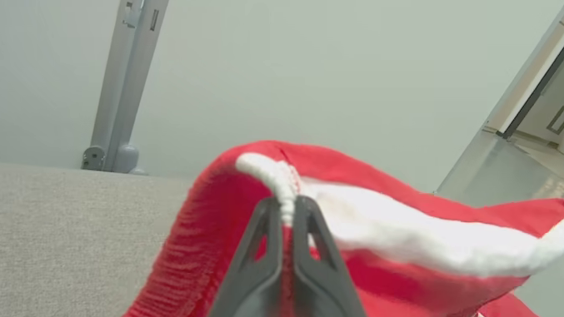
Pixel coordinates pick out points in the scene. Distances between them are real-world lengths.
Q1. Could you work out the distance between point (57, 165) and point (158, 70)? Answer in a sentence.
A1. I'd say 0.256 m.

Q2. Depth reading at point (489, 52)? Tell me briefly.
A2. Approximately 1.082 m.

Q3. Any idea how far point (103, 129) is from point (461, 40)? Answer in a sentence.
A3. They're about 0.849 m apart.

